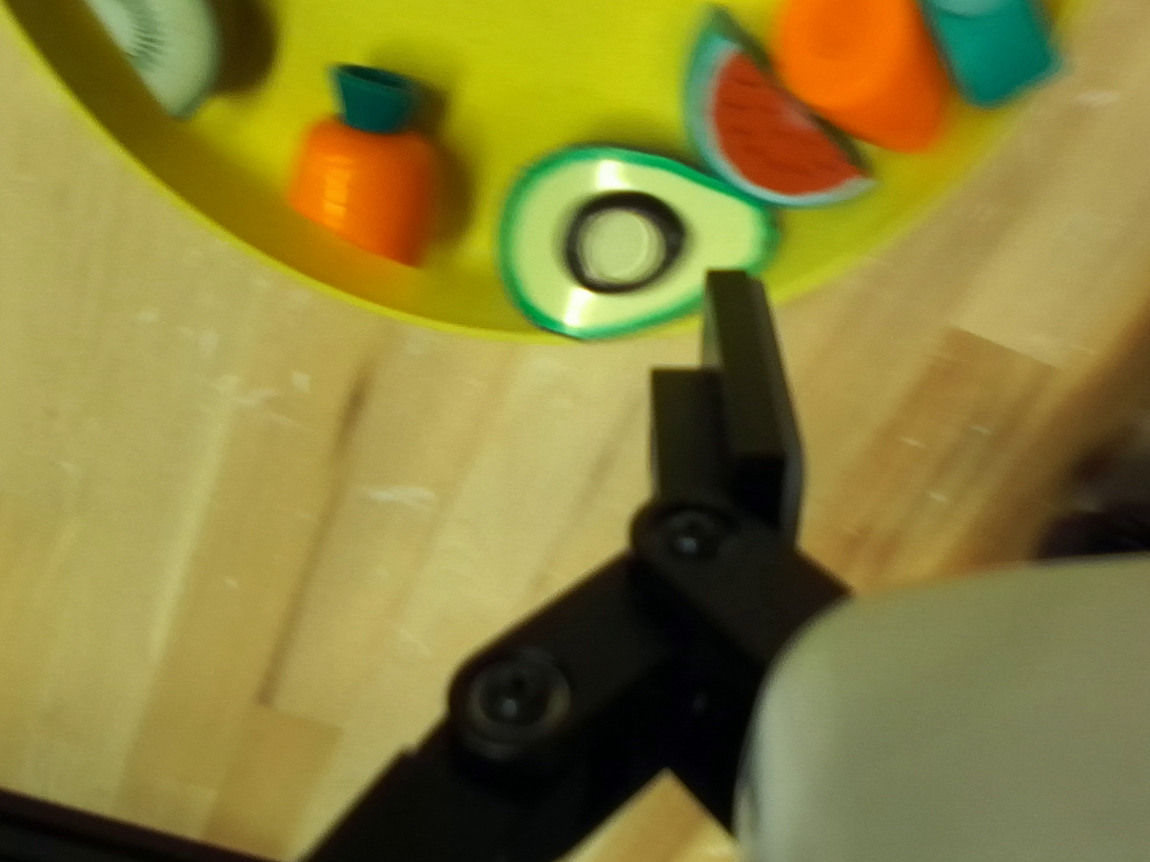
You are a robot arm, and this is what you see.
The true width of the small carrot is 3 cm.
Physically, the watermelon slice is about 5 cm in length.
